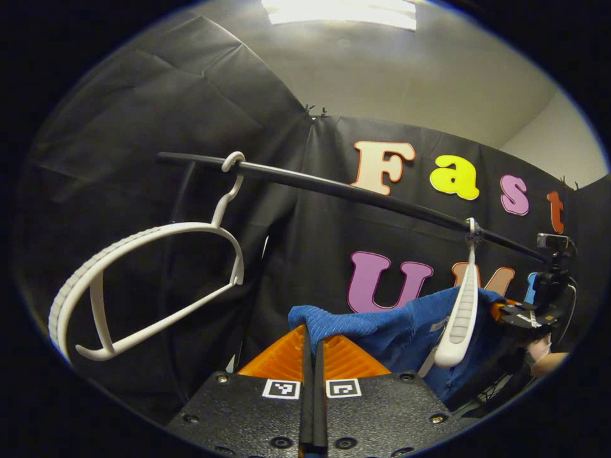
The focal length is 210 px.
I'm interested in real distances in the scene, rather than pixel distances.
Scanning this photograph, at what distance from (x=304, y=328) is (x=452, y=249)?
726 millimetres

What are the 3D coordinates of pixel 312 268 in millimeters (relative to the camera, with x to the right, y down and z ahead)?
(28, 177, 795)

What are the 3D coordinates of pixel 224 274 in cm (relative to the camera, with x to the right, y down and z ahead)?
(-27.0, 17.0, 62.5)

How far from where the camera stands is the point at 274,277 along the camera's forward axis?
815 mm

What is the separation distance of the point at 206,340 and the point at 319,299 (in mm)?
476

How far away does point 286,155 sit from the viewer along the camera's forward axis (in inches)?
32.10

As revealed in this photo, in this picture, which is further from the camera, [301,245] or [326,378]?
[301,245]

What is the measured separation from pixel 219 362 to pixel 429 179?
119.9cm

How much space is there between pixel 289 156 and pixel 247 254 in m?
0.495

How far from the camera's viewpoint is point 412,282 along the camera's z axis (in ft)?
2.145

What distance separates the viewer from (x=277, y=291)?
807 mm

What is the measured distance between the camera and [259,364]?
79mm

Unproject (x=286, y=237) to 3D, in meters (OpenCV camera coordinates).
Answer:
(-0.080, 0.040, 0.831)

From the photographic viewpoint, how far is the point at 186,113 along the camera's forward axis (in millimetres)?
365

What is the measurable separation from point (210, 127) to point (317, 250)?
62.3cm

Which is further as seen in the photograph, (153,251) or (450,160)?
(450,160)

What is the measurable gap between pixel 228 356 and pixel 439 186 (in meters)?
1.172

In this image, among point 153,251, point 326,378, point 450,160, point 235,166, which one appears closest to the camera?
point 326,378

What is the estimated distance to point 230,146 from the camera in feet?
1.753

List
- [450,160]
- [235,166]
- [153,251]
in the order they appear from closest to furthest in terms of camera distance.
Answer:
[235,166]
[153,251]
[450,160]

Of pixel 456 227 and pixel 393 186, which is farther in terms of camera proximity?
pixel 393 186

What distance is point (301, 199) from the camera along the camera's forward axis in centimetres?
84.2

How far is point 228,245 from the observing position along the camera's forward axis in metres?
0.626
